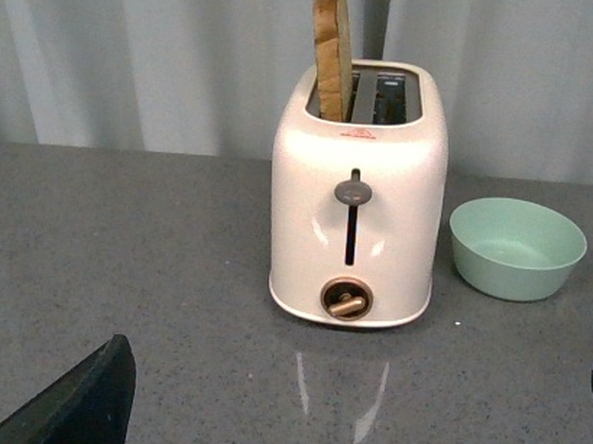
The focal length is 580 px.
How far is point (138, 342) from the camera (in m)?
0.449
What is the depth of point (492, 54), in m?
0.634
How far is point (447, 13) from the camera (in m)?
0.618
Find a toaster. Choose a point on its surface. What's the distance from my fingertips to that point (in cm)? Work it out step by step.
Where the fingertips would meet: at (358, 360), depth ≈ 10.2 cm
Toaster: at (357, 182), depth ≈ 36.9 cm
Forward = object depth − fingertip depth = 36.9 − 10.2 = 26.7 cm
Right of the fingertips ≈ 2.3 cm
Down from the fingertips ≈ -5.7 cm
Total distance = √(forward² + right² + down²) = √(26.7² + 2.3² + (-5.7)²) = 27.4 cm
